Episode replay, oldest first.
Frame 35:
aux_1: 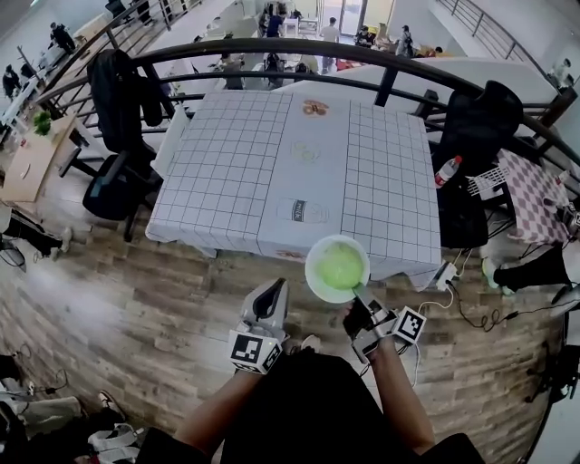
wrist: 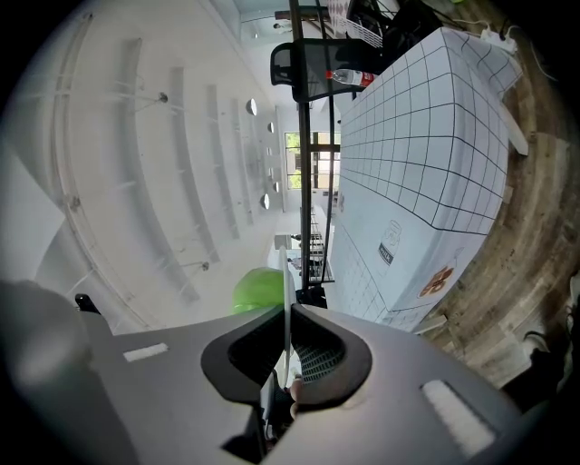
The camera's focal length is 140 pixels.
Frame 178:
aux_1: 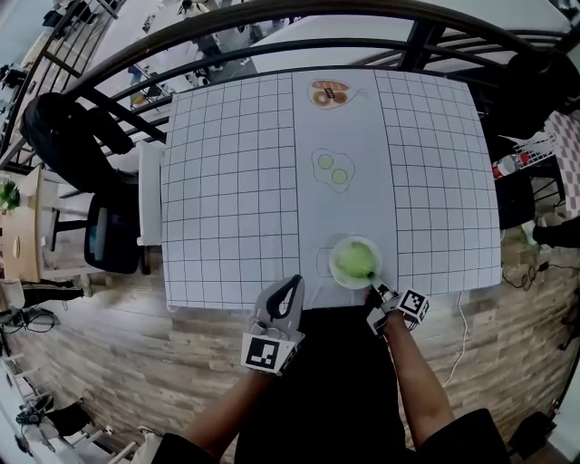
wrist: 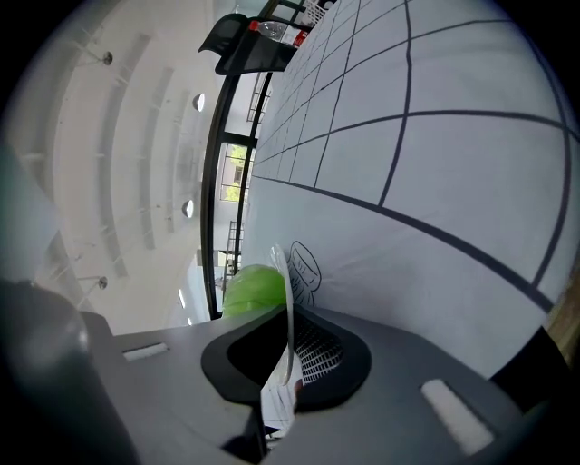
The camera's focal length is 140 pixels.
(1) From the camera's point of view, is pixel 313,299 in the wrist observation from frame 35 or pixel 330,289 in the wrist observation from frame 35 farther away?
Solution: Pixel 313,299 in the wrist observation from frame 35
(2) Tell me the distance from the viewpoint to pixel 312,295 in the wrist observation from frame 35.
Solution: 55.5 inches
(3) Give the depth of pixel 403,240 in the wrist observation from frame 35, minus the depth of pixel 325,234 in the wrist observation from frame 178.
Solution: 8.3 inches
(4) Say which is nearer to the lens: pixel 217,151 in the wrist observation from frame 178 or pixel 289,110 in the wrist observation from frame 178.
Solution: Pixel 289,110 in the wrist observation from frame 178
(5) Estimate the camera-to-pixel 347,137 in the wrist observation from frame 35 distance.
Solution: 25.7 inches
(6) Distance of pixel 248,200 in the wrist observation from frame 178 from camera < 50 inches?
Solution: Yes
